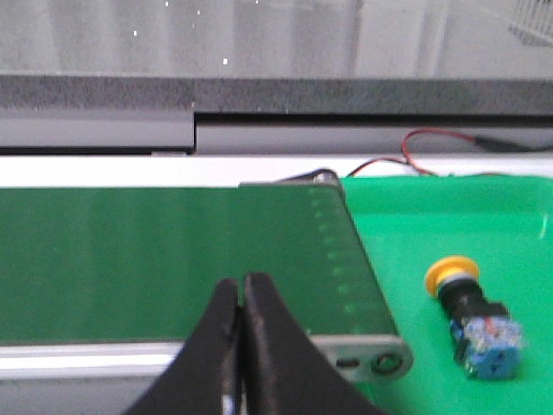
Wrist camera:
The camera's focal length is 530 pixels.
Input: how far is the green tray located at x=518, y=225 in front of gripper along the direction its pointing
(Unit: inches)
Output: 13.1
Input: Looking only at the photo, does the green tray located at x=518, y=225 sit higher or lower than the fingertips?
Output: higher
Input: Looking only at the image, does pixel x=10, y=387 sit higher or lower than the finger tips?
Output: lower
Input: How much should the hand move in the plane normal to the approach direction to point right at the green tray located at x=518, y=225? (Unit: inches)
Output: right: 9.7 / down: 5.5
